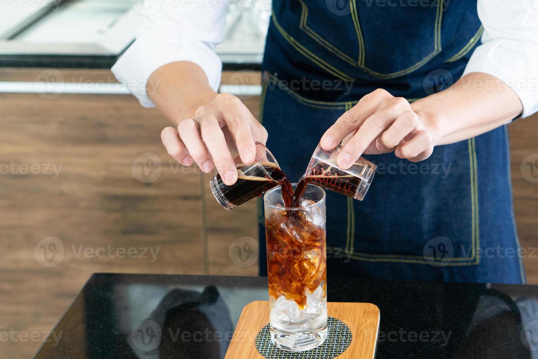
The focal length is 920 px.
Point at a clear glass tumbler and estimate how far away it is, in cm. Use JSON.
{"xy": [297, 269], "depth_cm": 82.0}
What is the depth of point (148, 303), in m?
0.926
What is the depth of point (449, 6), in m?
1.032
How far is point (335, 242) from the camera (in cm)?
114.0
